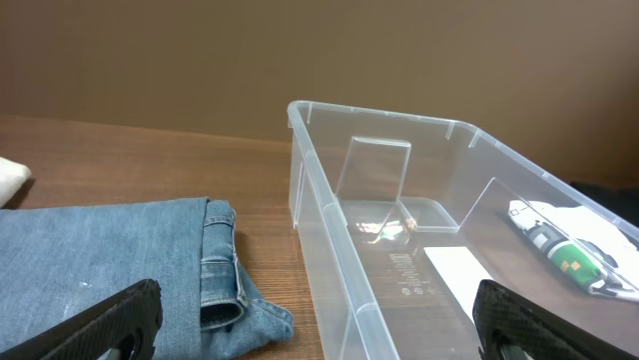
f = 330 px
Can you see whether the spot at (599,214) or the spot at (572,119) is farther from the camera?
The spot at (572,119)
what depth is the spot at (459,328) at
31.2 cm
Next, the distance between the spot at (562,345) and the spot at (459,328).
28.8 cm
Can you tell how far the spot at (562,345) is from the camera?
6.1 cm
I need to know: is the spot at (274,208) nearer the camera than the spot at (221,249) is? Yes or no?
No
